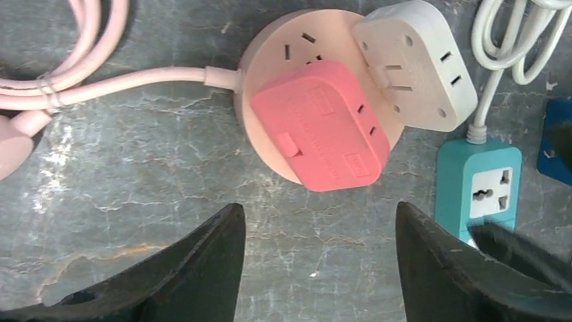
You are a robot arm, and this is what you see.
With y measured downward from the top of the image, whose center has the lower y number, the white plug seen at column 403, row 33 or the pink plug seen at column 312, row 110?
The white plug.
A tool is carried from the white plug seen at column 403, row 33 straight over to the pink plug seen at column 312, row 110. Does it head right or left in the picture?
Left.
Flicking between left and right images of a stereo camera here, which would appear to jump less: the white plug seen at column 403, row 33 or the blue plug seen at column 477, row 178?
The blue plug.
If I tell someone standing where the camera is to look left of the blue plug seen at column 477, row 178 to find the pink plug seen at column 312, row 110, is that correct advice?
Yes.
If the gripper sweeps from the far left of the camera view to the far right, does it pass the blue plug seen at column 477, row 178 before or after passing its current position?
After.
